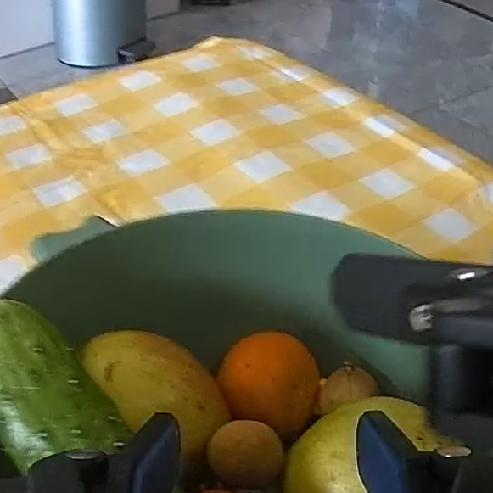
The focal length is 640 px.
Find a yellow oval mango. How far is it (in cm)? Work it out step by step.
Location: (154, 389)
Edges: (98, 335), (212, 435)
Apparent span = √((212 − 98)² + (435 − 335)²) = 152 px
Real span ≈ 5.5 cm
Distance from the camera = focal length × real span / apparent span = 640 × 5.5 / 152 = 23.2 cm
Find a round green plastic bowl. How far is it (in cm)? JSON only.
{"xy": [179, 261], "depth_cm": 25.3}
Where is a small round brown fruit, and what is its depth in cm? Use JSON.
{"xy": [244, 454], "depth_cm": 21.3}
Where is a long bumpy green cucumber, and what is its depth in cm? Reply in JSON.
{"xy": [43, 397], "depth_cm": 17.4}
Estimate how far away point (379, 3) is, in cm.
203.3
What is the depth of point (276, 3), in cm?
193.7
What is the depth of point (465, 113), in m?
1.439
